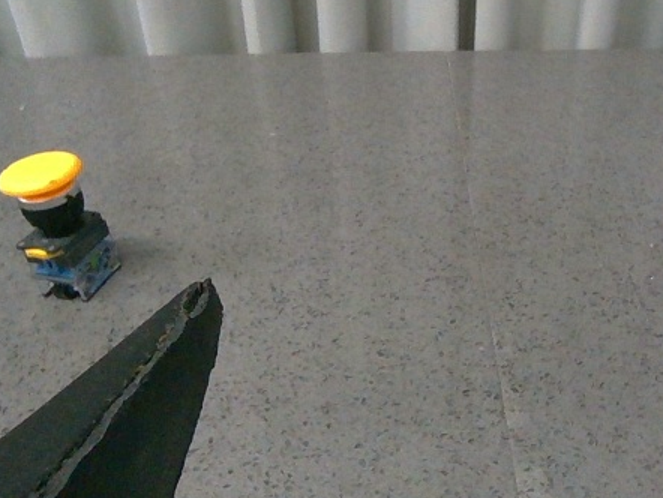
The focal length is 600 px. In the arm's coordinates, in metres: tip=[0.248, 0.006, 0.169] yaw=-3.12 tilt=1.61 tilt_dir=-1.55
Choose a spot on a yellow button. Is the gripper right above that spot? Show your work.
Yellow button: pixel (42, 176)
Where the gripper would land: below the image
Gap right in the image ≈ -0.188 m
Gap up in the image ≈ 0.181 m
Image right, in the arm's axes = (cos(yaw), sin(yaw)) = (cos(-3.12), sin(-3.12)) = (-1.000, -0.022)
Image up, in the arm's axes = (-sin(yaw), cos(yaw)) = (0.022, -1.000)
Move = gap right * image right + gap up * image up = -0.188 * (-1.000, -0.022) + 0.181 * (0.022, -1.000) = (0.192, -0.177) m
New position = tip + move = (0.248, 0.006) + (0.192, -0.177) = (0.440, -0.171) m
Distance to move = sqrt(0.192^2 + (-0.177)^2) = 0.261 m
Lined up (within 0.02 m)? 0.261 >= 0.02, so no
